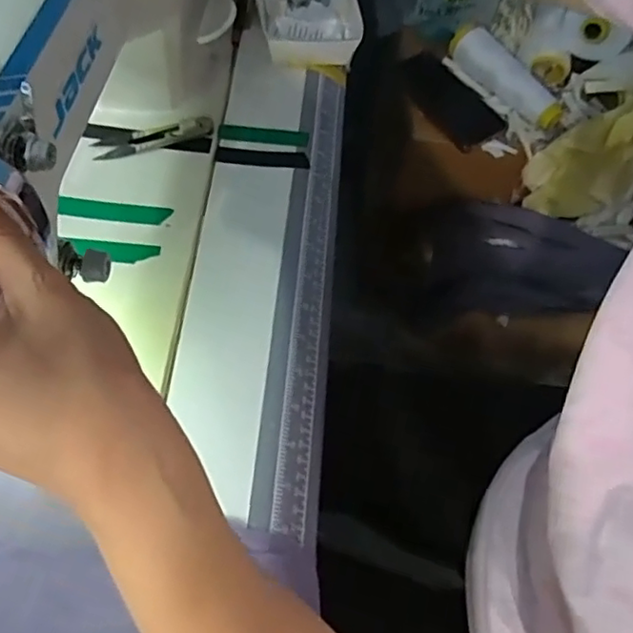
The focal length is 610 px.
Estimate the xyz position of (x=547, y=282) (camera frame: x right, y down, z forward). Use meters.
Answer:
(0.287, -0.047, 0.794)

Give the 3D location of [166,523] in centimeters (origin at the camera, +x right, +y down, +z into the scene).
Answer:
(-4.9, 6.5, 20.2)

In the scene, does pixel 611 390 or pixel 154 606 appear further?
pixel 611 390

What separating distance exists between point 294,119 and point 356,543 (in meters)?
0.426

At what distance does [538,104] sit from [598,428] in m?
0.559

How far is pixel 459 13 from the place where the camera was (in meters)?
0.715

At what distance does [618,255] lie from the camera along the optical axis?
2.675ft

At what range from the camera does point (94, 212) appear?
1.527 ft

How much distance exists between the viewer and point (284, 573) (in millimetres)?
373

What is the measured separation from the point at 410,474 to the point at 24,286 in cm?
54.3

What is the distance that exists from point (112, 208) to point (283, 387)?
200 millimetres

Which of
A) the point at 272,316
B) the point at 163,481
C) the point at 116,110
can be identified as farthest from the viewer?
the point at 116,110

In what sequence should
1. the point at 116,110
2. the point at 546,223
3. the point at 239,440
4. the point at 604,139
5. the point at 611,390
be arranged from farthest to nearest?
the point at 546,223
the point at 604,139
the point at 116,110
the point at 239,440
the point at 611,390

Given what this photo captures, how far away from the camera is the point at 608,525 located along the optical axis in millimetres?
313

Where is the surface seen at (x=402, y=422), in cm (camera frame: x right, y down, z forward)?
(9.0, 11.0, 68.4)

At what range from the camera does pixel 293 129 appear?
521 mm

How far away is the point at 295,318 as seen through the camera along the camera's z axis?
1.450 feet

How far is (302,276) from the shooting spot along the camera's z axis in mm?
457

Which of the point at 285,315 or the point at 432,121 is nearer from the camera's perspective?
the point at 285,315

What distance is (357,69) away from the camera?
814 millimetres

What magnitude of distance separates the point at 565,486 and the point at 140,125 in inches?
16.64

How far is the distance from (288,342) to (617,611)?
232 mm

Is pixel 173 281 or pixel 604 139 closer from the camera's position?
pixel 173 281
